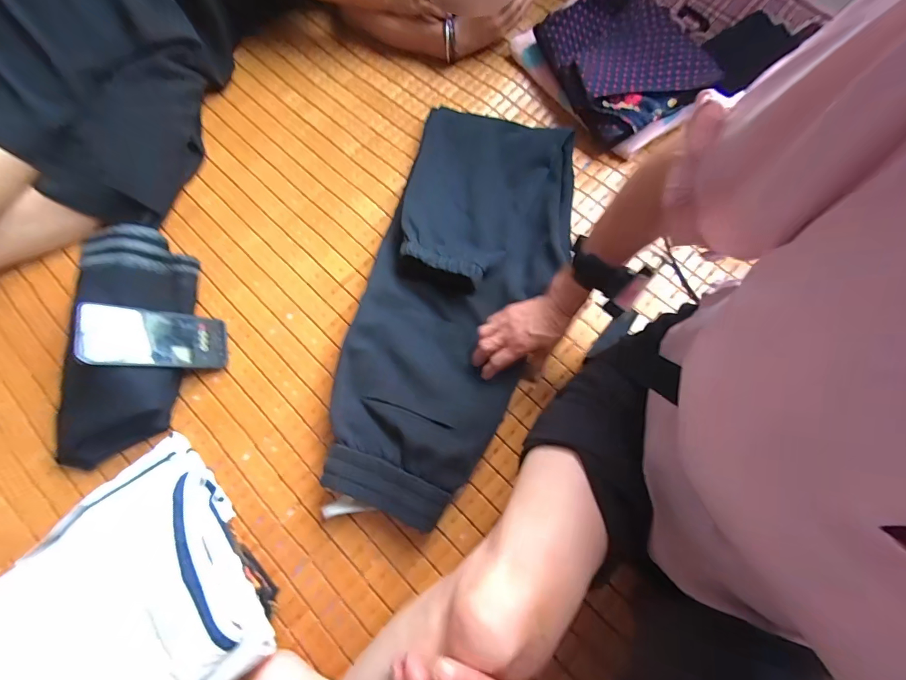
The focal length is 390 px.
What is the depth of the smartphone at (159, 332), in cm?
53.3
